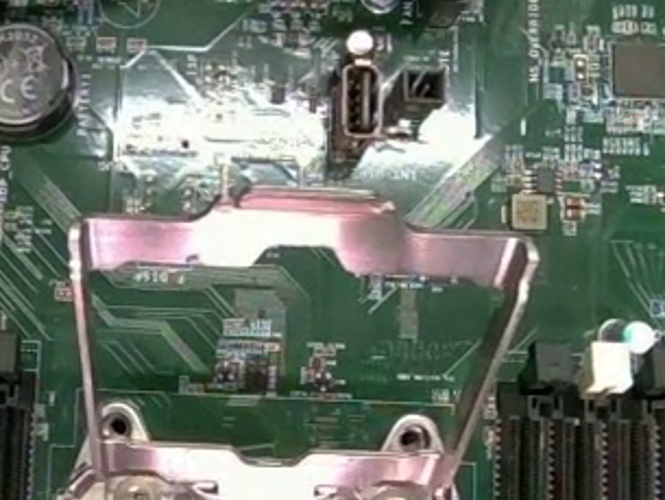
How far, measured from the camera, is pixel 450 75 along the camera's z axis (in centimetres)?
17.9

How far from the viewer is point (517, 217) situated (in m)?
0.17

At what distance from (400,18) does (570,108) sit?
0.04 meters

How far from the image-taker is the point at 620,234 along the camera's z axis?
17.8 cm

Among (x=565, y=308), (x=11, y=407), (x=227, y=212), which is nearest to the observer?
(x=227, y=212)

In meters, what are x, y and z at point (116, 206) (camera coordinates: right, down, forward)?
(-0.042, -0.009, 0.164)

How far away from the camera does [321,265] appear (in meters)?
0.17

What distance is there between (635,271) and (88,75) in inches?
4.46

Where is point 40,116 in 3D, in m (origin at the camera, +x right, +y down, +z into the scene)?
(-0.055, -0.025, 0.158)

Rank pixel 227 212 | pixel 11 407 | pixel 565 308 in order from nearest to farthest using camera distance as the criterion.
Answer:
pixel 227 212, pixel 11 407, pixel 565 308

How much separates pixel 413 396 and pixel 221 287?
0.04 metres

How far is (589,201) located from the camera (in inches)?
7.01

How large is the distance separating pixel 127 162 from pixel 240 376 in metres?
0.05

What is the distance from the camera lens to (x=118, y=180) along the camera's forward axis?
0.17 metres

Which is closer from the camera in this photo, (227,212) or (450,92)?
(227,212)

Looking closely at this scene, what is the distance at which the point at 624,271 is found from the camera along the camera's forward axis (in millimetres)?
176

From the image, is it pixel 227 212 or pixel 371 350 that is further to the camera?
pixel 371 350

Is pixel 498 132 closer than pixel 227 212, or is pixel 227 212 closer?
pixel 227 212

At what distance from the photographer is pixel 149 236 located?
11.0 centimetres

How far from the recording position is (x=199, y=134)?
0.17 m

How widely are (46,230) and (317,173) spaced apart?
0.05 metres

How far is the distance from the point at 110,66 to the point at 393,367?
8.1 centimetres

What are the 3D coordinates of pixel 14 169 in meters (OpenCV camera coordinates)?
(-0.062, -0.016, 0.163)
